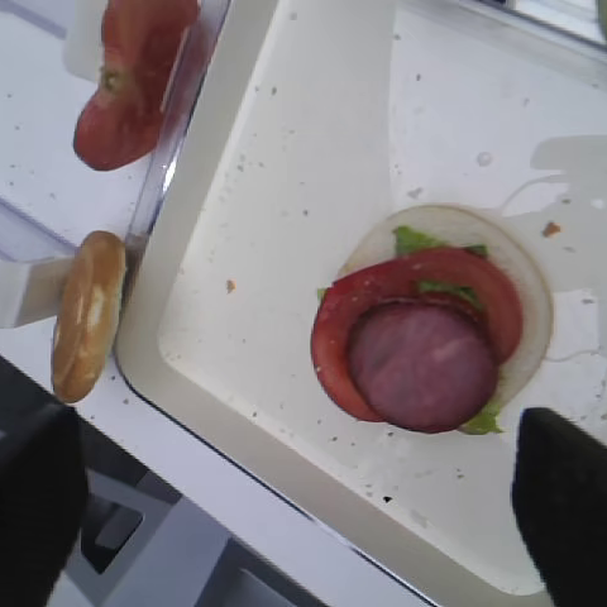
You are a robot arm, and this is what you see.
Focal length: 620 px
In the real world, how wide is the meat patty? 5.9cm.
How far does the meat patty lie from the point of view of this shot? 24.8cm.
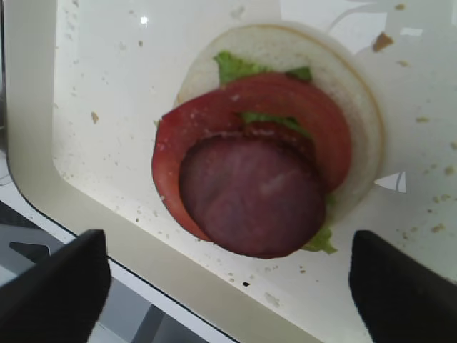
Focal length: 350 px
How far does the meat patty seen at (253, 194) lie from the point of view of this shot? 13.5cm.
